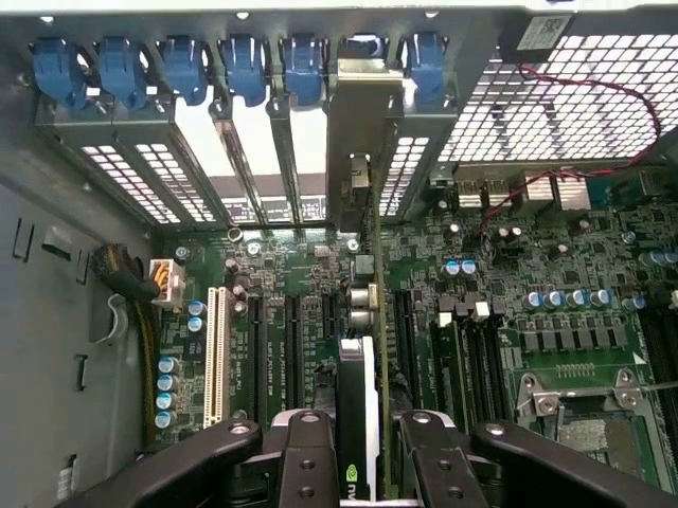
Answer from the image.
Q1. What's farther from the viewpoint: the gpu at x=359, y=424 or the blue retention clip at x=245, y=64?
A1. Farther: the blue retention clip

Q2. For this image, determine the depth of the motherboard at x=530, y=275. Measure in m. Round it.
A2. Maybe 0.25 m.

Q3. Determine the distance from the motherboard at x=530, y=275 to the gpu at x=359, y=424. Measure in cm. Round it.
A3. Roughly 18 cm in a straight line.

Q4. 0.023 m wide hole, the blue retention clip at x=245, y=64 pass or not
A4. yes

